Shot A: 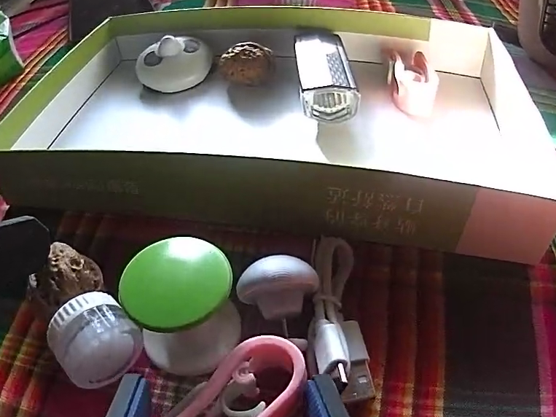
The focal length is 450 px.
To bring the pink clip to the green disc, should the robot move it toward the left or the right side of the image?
left

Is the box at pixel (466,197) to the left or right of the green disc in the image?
right

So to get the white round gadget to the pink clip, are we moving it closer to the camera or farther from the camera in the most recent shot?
closer

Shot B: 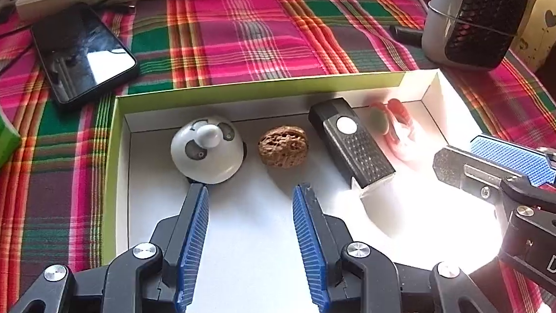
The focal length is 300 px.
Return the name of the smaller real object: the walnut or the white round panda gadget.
walnut

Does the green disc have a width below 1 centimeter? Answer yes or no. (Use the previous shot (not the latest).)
No

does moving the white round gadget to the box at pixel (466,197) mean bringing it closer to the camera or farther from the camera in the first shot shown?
closer

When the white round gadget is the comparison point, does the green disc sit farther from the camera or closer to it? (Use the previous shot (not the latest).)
closer

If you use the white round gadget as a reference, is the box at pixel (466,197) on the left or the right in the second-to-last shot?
right

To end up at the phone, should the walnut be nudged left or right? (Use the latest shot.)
left

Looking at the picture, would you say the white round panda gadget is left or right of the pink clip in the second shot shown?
left

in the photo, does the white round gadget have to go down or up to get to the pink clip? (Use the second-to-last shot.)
down

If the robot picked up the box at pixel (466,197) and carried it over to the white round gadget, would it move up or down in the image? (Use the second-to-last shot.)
up

